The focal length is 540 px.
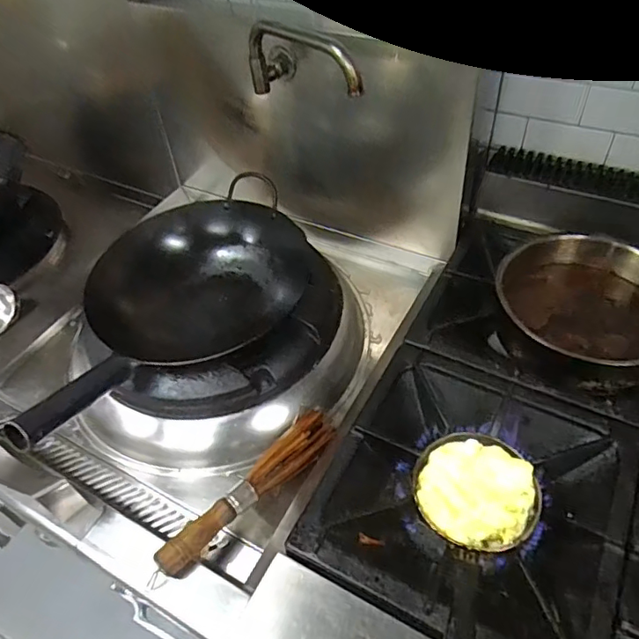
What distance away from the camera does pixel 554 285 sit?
70.4 centimetres

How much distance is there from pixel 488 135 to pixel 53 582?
141.9 centimetres

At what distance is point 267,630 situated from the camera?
0.504 meters

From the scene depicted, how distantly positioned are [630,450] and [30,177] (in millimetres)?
1242

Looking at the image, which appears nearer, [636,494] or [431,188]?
[636,494]

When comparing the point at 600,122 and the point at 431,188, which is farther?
the point at 431,188

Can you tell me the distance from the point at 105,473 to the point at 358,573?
41.0 centimetres

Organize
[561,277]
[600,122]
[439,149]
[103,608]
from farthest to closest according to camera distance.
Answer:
[103,608] → [439,149] → [600,122] → [561,277]

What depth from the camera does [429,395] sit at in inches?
26.49

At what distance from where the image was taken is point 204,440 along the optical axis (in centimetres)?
82.9

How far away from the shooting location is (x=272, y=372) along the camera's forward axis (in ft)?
2.408

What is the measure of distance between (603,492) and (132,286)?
2.163 feet

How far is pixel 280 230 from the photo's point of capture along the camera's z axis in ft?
2.868

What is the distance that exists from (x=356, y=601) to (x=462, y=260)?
1.709 ft

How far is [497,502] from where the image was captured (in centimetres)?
52.4

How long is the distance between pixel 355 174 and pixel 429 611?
68.6 centimetres

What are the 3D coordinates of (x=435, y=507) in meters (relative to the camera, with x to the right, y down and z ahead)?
(0.113, 0.184, 0.525)

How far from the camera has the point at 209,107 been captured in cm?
104.1

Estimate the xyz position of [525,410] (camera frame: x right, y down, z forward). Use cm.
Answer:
(25.0, 11.1, 65.4)

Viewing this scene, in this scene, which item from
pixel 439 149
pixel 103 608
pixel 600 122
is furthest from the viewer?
pixel 103 608

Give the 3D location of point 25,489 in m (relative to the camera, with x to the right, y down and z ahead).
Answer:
(-0.343, 0.199, 0.628)

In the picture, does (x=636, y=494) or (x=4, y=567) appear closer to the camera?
(x=636, y=494)

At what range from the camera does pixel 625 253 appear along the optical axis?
0.649 metres
